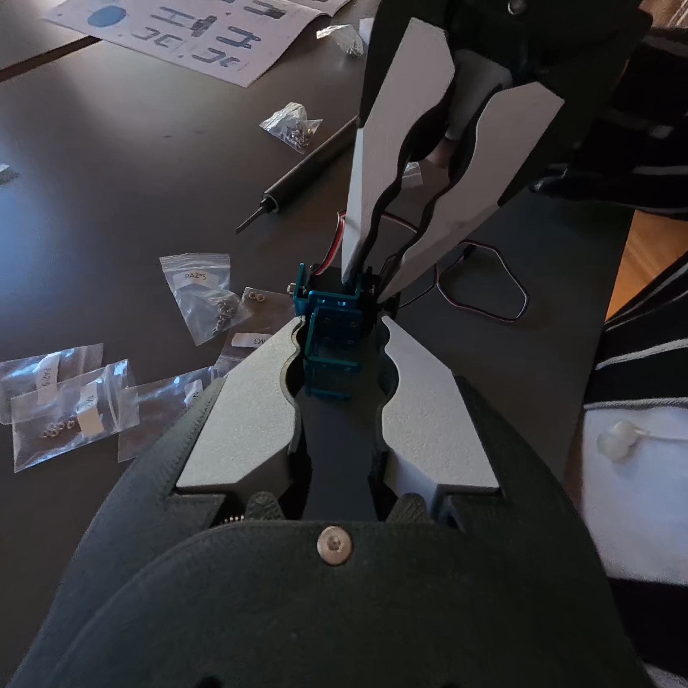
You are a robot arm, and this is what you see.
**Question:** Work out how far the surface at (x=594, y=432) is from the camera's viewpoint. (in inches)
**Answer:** 6.5 in

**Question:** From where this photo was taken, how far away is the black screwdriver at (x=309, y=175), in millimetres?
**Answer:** 239 mm

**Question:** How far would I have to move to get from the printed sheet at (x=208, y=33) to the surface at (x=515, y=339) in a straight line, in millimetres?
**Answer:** 478 mm

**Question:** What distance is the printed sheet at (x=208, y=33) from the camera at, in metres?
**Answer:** 0.341 m

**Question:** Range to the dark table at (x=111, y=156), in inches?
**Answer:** 9.8 in

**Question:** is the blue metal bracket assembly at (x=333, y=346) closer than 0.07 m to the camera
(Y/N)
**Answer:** N

